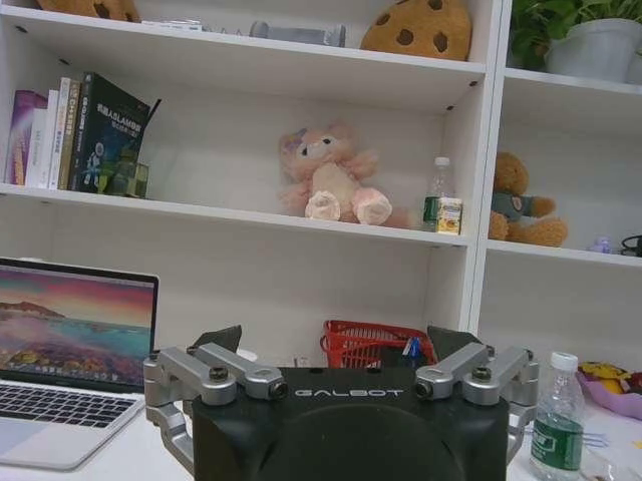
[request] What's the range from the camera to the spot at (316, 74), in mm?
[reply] 856
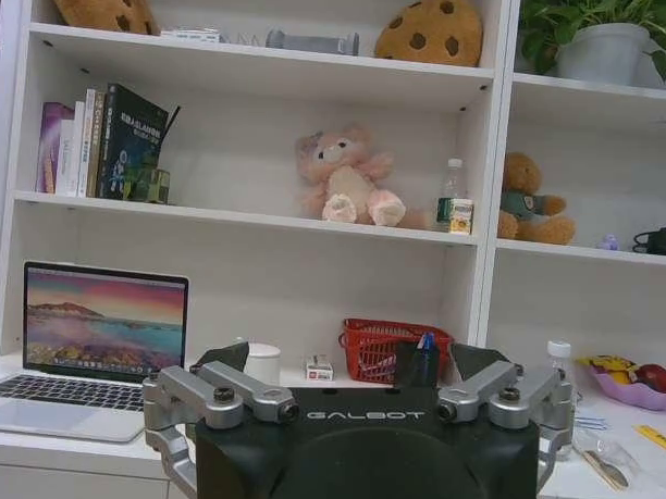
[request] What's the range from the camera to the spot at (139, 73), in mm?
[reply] 1027
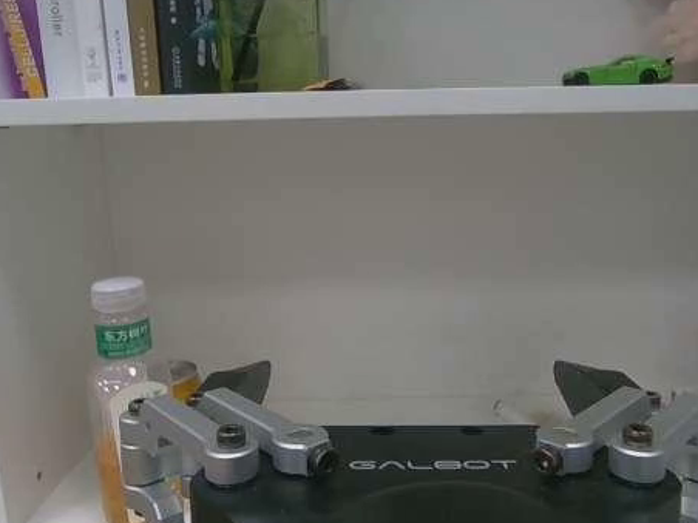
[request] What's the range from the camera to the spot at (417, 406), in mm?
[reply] 703
